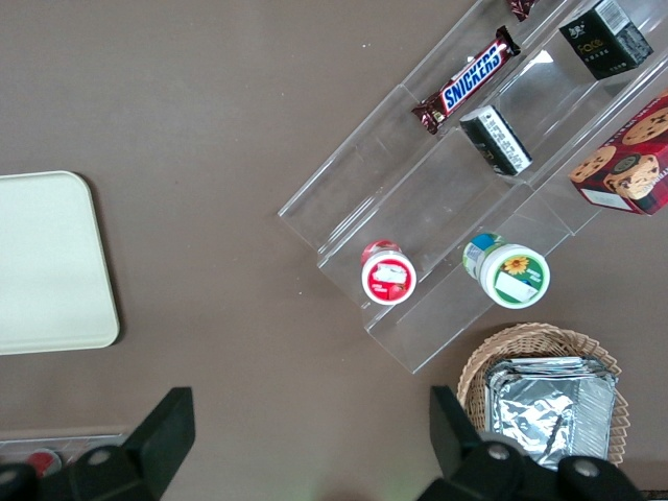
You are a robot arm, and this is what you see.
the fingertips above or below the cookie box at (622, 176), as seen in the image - below
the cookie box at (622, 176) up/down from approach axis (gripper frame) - up: 9.1 cm
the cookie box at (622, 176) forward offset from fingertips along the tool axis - 18.7 cm
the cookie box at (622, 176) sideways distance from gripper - right: 24.2 cm
